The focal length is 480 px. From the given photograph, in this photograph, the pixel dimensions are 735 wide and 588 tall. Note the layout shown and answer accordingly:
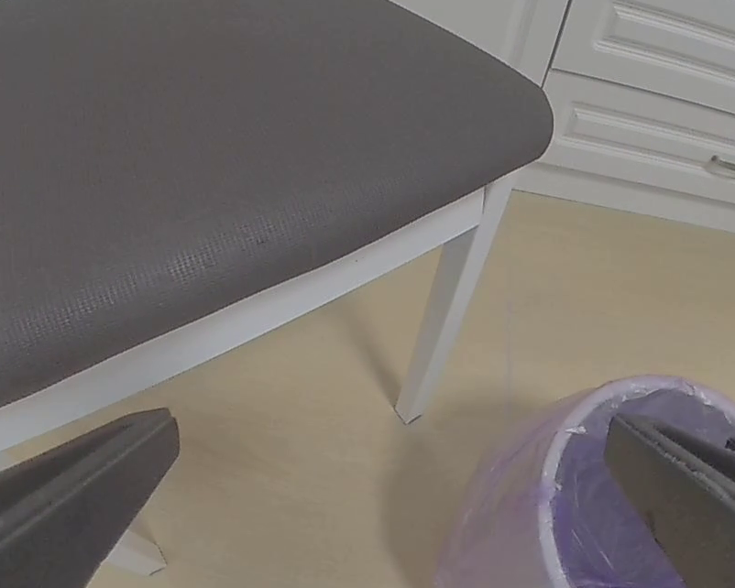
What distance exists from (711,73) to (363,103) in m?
0.681

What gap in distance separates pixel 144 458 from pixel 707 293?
906 millimetres

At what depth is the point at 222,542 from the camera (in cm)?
48.5

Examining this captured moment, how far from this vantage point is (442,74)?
0.242 m

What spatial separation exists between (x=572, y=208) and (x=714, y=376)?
39.2 centimetres

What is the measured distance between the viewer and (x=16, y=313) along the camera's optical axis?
0.133 m

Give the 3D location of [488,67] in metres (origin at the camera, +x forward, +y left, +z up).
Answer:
(0.255, -0.073, 0.133)

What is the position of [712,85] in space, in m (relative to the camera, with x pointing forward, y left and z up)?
(0.584, -0.545, 0.301)

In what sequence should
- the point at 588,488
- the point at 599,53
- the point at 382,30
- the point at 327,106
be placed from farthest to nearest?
the point at 599,53 > the point at 588,488 > the point at 382,30 > the point at 327,106

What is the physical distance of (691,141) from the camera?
2.226 feet

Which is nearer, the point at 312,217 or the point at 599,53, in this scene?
the point at 312,217

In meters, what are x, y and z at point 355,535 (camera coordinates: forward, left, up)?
(0.502, 0.014, -0.263)

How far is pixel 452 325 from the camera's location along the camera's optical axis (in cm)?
41.6

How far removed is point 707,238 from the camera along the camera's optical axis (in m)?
0.818

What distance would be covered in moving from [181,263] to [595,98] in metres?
0.723

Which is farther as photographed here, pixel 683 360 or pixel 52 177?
pixel 683 360

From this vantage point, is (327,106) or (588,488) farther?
(588,488)

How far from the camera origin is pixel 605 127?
70.0 cm

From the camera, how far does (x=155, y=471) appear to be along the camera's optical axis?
3.83 inches

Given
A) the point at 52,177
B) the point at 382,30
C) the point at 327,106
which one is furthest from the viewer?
the point at 382,30

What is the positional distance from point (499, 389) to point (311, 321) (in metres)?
0.267

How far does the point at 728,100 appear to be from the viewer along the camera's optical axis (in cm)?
59.5

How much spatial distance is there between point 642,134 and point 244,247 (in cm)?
77.2
